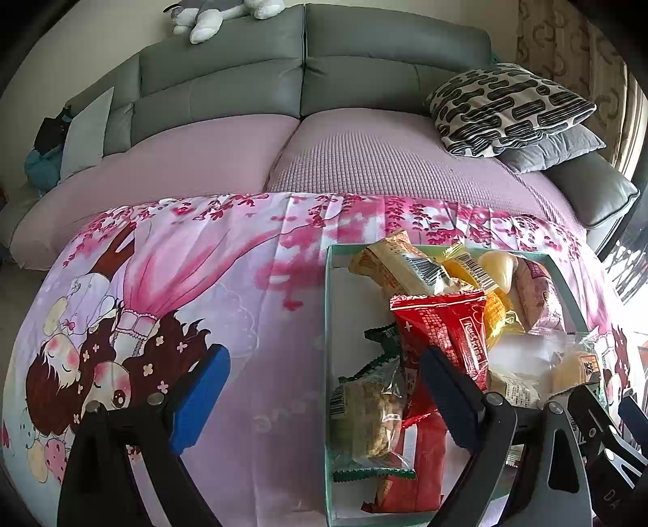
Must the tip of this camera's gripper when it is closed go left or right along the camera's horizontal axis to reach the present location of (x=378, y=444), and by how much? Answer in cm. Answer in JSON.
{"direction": "right", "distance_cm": 3.0}

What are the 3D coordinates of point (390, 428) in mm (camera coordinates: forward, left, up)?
(113, -36, -80)

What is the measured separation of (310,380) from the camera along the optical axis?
0.587ft

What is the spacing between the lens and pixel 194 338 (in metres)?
0.20

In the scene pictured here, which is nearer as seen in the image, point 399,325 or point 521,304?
point 399,325

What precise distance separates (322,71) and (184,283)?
830 mm

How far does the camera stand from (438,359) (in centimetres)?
9.0

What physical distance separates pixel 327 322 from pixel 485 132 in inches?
19.94

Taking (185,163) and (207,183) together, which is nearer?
(207,183)

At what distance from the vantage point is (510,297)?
8.48 inches

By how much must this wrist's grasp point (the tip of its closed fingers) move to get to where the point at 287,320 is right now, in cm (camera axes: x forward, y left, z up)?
(8.2, 3.1, 0.0)

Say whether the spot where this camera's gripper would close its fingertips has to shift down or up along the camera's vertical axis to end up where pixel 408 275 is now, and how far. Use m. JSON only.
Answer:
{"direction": "up", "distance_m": 0.038}

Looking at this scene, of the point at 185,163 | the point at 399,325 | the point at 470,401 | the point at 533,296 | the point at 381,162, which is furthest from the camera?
the point at 185,163

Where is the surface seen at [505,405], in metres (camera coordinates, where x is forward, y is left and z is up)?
(0.058, -0.060, -0.042)

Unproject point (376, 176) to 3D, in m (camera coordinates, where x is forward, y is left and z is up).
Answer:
(0.370, -0.085, 0.166)

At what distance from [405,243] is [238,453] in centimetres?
21.3

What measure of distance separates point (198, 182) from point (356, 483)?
487 millimetres

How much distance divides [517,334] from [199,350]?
28.6 cm

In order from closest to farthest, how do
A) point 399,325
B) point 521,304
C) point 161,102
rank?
point 399,325 < point 521,304 < point 161,102

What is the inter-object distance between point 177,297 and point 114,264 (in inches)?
5.33

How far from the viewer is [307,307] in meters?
0.22

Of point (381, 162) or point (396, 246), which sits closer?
point (396, 246)

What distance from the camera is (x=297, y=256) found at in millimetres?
257

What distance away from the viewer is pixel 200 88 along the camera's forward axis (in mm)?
635

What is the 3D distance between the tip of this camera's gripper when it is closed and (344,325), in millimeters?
78

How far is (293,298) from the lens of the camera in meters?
0.23

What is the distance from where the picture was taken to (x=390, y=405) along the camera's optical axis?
0.12 metres
